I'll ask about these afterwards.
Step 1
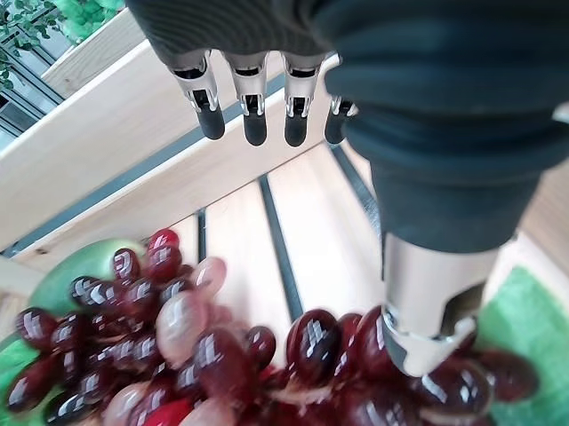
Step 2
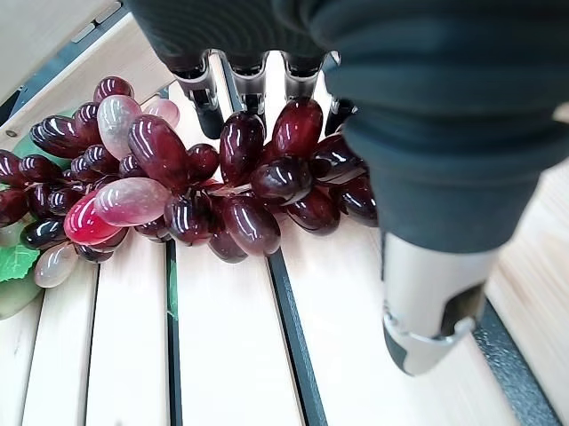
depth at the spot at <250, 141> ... 0.135 m
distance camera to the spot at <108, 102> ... 0.146 m
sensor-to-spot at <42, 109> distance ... 0.264 m
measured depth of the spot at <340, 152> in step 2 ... 0.121 m
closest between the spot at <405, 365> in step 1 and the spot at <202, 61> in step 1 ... the spot at <405, 365> in step 1
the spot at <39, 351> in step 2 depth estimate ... 0.191 m
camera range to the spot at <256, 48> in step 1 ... 0.077 m
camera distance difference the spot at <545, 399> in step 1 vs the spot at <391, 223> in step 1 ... 0.038 m
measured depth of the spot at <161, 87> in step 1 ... 0.199 m
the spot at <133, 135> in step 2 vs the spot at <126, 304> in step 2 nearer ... the spot at <133, 135> in step 2
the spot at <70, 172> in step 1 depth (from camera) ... 0.232 m
